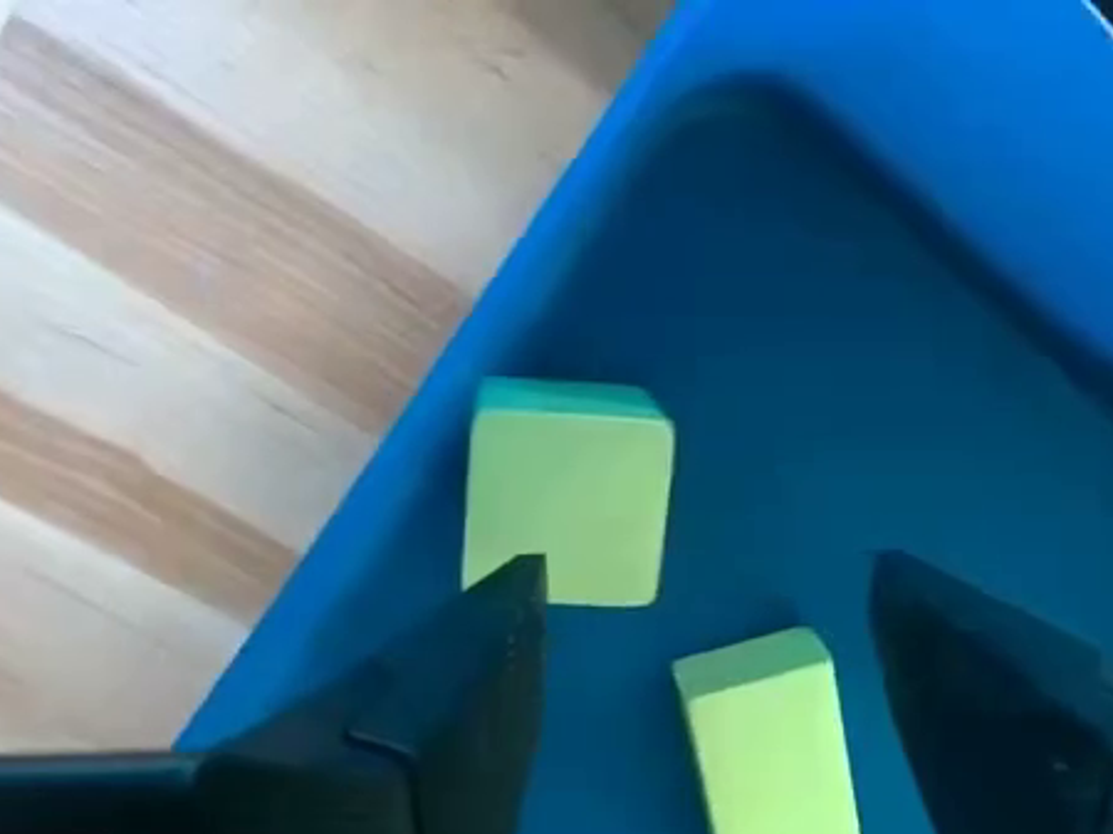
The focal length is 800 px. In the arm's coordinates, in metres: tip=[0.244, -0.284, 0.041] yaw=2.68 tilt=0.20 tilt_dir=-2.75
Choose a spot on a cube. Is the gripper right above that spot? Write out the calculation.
Cube: at (567, 488)
Spot straight below the gripper: (663, 495)
Offset right in the picture ~ -0.020 m
Offset up in the picture ~ 0.011 m
Picture right, in the arm's axes = (cos(yaw), sin(yaw)) = (cos(2.68), sin(2.68)) = (-0.895, 0.445)
Picture up, in the arm's axes = (-sin(yaw), cos(yaw)) = (-0.445, -0.895)
Move = offset right * picture right + offset up * picture up = -0.020 * (-0.895, 0.445) + 0.011 * (-0.445, -0.895) = (0.013, -0.019) m
New position = tip + move = (0.244, -0.284) + (0.013, -0.019) = (0.257, -0.303) m
Distance to move = sqrt(0.013**2 + (-0.019)**2) = 0.023 m
Lined up (within 0.02 m)? 0.023 >= 0.02, so no
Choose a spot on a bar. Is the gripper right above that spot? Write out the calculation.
Bar: at (770, 726)
Spot straight below the gripper: (663, 495)
Offset right in the picture ~ 0.018 m
Offset up in the picture ~ -0.040 m
Picture right, in the arm's axes = (cos(yaw), sin(yaw)) = (cos(2.68), sin(2.68)) = (-0.895, 0.445)
Picture up, in the arm's axes = (-sin(yaw), cos(yaw)) = (-0.445, -0.895)
Move = offset right * picture right + offset up * picture up = 0.018 * (-0.895, 0.445) + (-0.040) * (-0.445, -0.895) = (0.002, 0.044) m
New position = tip + move = (0.244, -0.284) + (0.002, 0.044) = (0.246, -0.240) m
Distance to move = sqrt(0.002**2 + 0.044**2) = 0.044 m
Lined up (within 0.02 m)? 0.044 >= 0.02, so no
